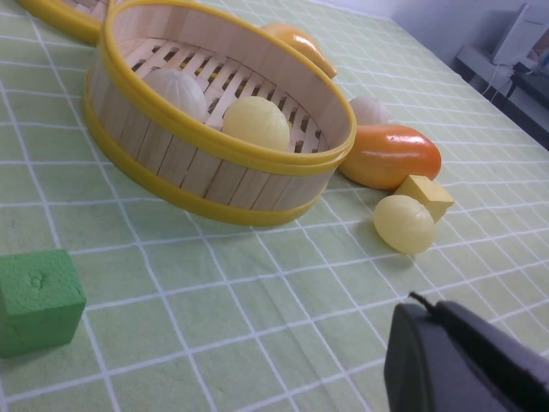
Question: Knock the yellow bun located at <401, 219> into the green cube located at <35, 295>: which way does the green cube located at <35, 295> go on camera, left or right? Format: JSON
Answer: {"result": "left"}

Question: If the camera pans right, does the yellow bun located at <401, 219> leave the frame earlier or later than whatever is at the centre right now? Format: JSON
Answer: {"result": "later"}

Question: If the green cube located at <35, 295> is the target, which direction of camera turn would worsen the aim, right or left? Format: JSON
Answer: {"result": "right"}

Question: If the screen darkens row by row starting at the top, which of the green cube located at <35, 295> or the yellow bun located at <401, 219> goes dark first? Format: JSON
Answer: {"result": "the yellow bun"}

